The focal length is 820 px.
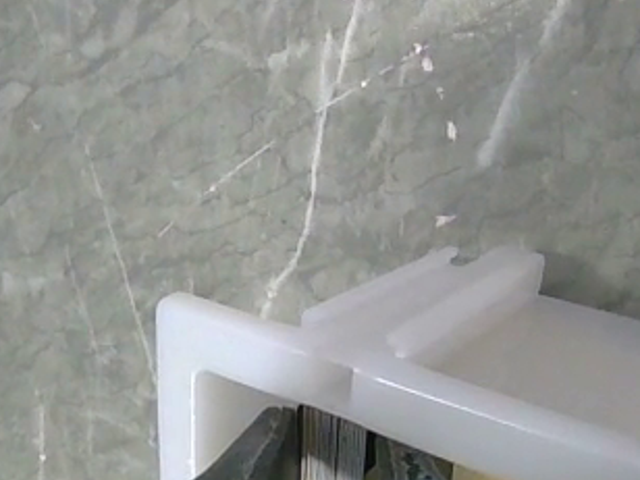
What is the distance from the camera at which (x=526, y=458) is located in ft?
0.329

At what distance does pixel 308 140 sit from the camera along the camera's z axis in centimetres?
21.3

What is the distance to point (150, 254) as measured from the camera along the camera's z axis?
250 mm

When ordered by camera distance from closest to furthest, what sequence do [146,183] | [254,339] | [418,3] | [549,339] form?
[254,339] < [549,339] < [418,3] < [146,183]

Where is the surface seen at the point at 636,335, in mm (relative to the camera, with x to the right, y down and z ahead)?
(64, 19, 161)

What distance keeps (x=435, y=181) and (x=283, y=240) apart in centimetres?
4.8

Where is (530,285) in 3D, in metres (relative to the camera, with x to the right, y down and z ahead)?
(0.046, 0.010, 0.174)

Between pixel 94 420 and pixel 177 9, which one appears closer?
pixel 177 9

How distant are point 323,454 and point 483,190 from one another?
0.080 m

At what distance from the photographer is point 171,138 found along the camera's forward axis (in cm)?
23.9

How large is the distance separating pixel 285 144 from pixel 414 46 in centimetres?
4.4

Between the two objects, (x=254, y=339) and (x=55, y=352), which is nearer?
(x=254, y=339)

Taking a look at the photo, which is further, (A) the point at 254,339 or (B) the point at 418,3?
(B) the point at 418,3

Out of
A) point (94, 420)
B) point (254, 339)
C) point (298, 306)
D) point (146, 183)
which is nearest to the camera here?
point (254, 339)

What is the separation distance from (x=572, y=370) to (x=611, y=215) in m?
0.049

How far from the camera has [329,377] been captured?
11.6 cm

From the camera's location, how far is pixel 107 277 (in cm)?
26.3

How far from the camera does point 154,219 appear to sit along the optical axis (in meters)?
0.247

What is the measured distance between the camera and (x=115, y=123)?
0.819 feet

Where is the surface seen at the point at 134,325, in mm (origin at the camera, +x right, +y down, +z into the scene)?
(-58, 27, 259)

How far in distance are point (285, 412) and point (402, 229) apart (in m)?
0.078

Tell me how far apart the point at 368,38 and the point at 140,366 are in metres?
0.128

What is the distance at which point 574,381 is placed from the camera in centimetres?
13.4
